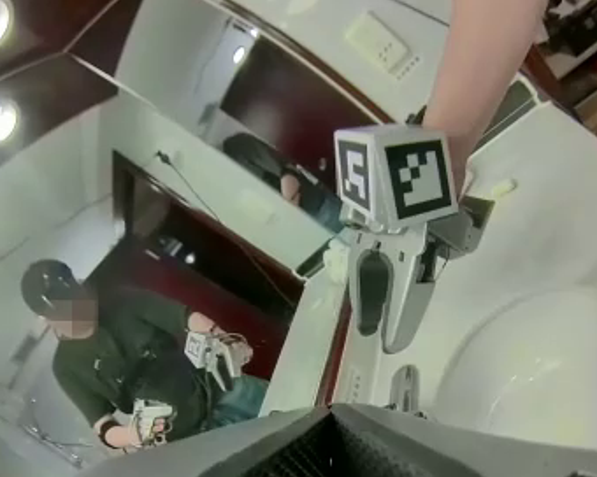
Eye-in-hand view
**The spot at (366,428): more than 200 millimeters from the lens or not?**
no

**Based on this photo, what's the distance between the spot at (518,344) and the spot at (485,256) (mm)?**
186 millimeters

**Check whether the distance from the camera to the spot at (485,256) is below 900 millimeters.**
yes

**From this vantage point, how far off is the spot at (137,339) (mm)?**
882 millimeters

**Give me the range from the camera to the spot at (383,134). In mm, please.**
168 millimeters

